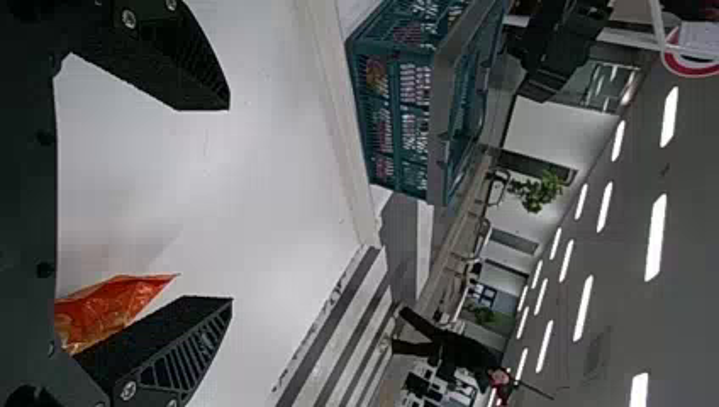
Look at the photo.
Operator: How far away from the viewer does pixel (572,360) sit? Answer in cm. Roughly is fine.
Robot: ~599 cm
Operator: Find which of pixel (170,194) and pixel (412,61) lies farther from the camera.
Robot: pixel (412,61)
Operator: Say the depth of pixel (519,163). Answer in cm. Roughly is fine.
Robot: ~964 cm
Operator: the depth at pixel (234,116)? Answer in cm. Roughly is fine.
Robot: ~37 cm
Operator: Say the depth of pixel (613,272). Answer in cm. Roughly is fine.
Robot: ~574 cm
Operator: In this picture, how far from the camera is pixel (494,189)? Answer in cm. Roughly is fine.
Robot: ~933 cm
